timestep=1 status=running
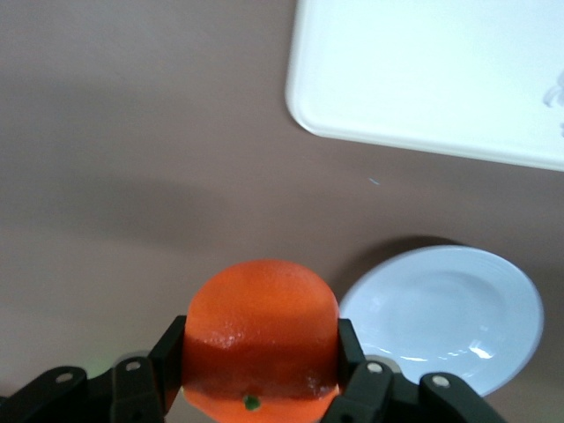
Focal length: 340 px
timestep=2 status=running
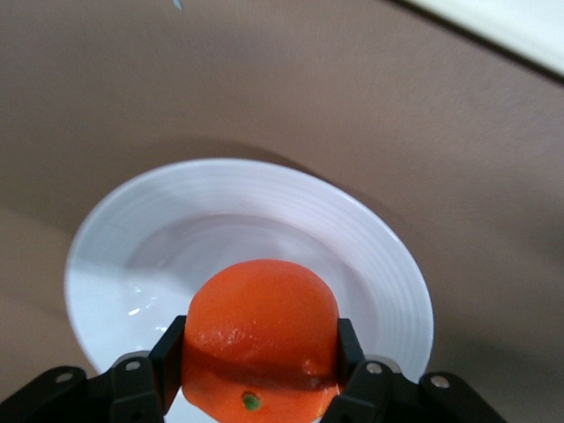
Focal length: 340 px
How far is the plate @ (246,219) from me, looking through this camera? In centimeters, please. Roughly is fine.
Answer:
20
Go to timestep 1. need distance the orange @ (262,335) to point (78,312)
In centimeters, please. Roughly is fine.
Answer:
38
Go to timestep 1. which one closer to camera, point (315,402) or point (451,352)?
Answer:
point (315,402)
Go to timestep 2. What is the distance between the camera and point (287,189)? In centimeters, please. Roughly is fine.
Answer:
17
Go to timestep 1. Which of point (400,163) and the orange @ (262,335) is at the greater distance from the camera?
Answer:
point (400,163)
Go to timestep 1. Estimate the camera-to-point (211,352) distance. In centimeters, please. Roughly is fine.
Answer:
13
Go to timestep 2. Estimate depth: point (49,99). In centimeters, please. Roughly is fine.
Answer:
19
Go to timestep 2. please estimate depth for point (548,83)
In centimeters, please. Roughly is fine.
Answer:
16
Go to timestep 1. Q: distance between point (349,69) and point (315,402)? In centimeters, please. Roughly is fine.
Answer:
27
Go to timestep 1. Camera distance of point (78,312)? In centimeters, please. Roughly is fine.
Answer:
41
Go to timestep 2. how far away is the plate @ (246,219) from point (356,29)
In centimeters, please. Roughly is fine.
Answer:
11
